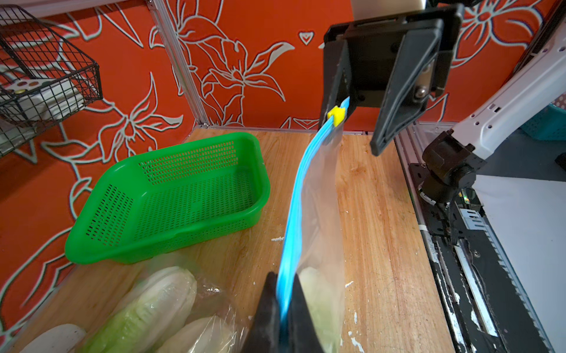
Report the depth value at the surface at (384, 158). approximately 56.5 centimetres
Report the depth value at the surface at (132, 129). approximately 55.8 centimetres
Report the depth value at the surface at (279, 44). approximately 61.0 centimetres
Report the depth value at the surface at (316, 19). approximately 55.5 centimetres
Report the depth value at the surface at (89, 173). approximately 46.3 centimetres
